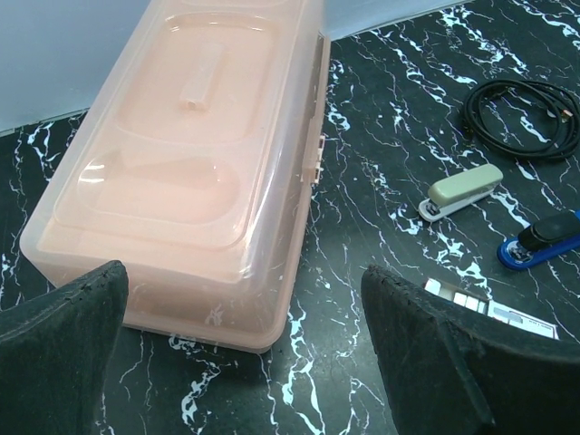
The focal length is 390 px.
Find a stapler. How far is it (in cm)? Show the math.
Pixel: (468, 186)
Endpoints: (419, 210), (499, 171)
Size in pixels = √((499 - 419)² + (210 - 171)²) = 89 px
Real size ≈ 10.7 cm
Depth = focal length × real size / size in pixels = 390 × 10.7 / 89 = 46.9 cm
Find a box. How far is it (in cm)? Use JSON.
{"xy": [178, 194], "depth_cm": 29.7}
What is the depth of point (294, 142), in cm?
32.9
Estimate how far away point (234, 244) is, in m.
0.27
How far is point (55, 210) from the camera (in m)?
0.30
